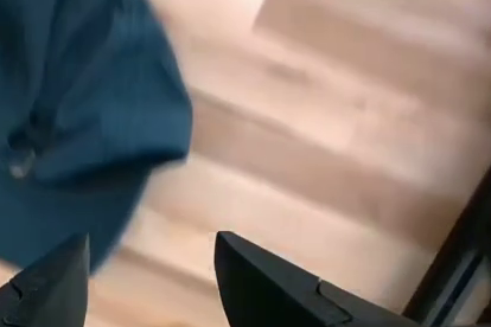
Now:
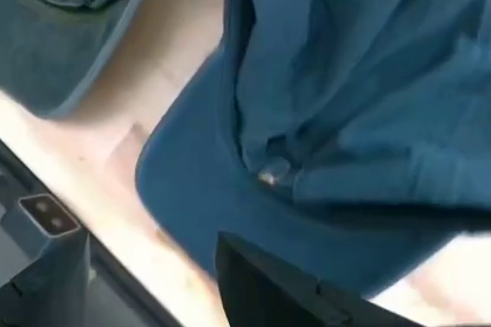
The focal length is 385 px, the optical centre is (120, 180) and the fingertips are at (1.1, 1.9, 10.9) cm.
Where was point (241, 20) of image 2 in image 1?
out of view
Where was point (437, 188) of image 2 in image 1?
[120, 142]
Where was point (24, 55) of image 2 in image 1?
out of view
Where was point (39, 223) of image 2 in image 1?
out of view
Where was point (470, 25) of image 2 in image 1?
[118, 1]
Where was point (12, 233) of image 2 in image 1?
out of view
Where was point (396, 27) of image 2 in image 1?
[66, 16]
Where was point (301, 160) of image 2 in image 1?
[43, 145]
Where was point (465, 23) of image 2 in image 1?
[114, 0]
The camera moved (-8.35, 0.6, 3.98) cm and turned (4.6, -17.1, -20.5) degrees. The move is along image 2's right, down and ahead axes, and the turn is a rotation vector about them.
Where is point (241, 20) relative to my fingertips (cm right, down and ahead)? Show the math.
Match in image 1: out of view, so can't triangulate
Depth by eye ≈ 21.5 cm
Right of the camera = (x − centre x) × depth / focal length = (241 − 120) × 21.5 / 385 = 6.8 cm
Down from the camera = (y − centre y) × depth / focal length = (20 − 180) × 21.5 / 385 = -8.9 cm
Offset = (right, down, depth) − fingertips = (6.8, -8.9, 21.5) − (1.1, 1.9, 10.9) = (5.7, -10.8, 10.6) cm
Would the fingertips close on that exact spot? no
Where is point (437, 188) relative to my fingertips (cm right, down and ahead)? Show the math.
Match in image 1: (120, 142)
Lens distortion: small
Without the rotation = (120, 142) rotated by (-4.6, 17.1, 20.5) degrees = (244, 195)
Parallax in x = 244 − 437 = -193 px
Pixels from centre = 244 − 120 = 124 px
Depth = (focal length × move right − pixels from centre × move ahead) / parallax = (385 × (-8.35) − 124 × 3.98) / (-193) = (-3214.75 − 493.52) / (-193) = -3708.27 / (-193) = 19.2 cm
Right of the camera ≈ 16.0 cm
Down from the camera ≈ 0.4 cm
Offset = (right, down, depth) − fingertips = (16.0, 0.4, 19.2) − (1.1, 1.9, 10.9) = (14.9, -1.5, 8.3) cm
Would the fingertips close on that exact spot? no
